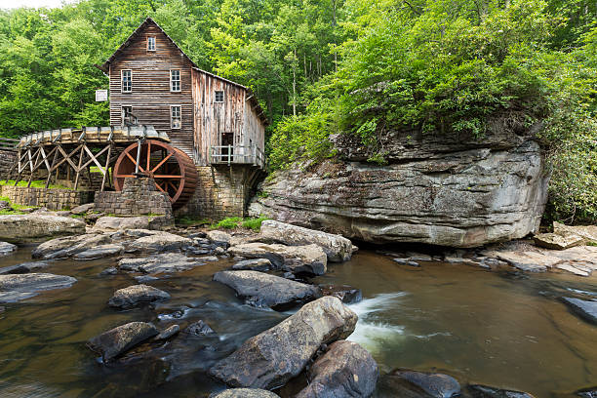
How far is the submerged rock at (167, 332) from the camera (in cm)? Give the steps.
Edges: (155, 339), (179, 326)
True size ≈ 33.4 cm
Apparent size = √((179 - 155)² + (339 - 326)²) = 27 px
Focal length ≈ 240 px
Distance from the camera = focal length · true size / apparent size = 240 · 33.4 / 27 = 296.9 cm
